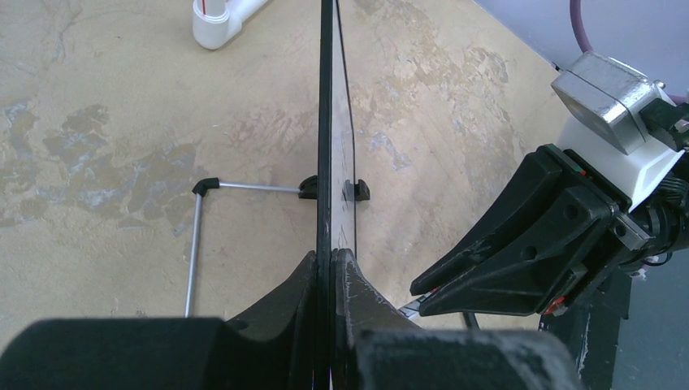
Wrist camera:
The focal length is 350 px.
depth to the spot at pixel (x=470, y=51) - 52 centimetres
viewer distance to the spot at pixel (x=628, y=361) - 44 centimetres
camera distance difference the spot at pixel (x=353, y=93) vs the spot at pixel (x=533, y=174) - 21 centimetres
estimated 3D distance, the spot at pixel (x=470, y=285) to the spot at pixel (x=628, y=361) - 38 centimetres
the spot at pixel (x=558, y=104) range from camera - 56 centimetres
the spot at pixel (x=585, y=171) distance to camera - 20 centimetres
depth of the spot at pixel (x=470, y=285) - 22 centimetres
